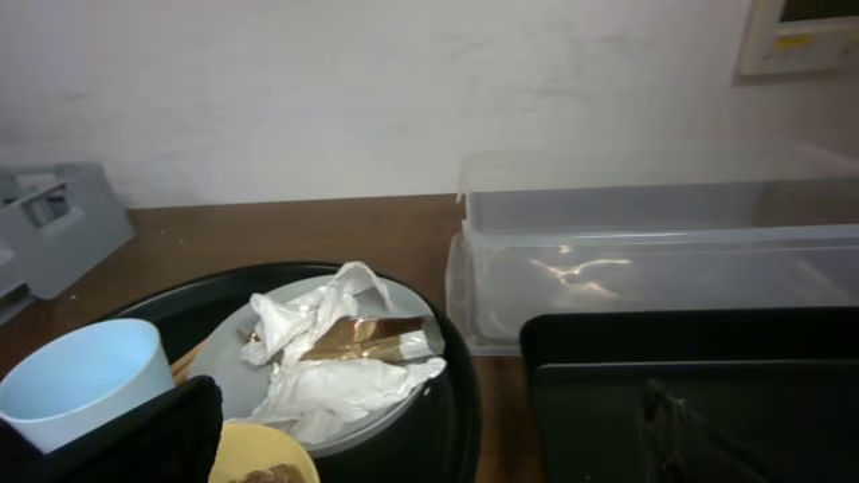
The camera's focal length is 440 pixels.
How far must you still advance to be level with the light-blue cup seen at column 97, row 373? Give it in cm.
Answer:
13.7
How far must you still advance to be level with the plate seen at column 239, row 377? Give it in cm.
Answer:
18.9
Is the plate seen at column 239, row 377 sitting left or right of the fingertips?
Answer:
left
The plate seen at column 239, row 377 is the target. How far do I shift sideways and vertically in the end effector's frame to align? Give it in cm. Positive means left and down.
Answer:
+14.5, +16.5
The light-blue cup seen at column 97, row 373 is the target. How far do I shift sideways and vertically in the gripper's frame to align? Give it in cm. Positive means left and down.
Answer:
+20.6, +11.7
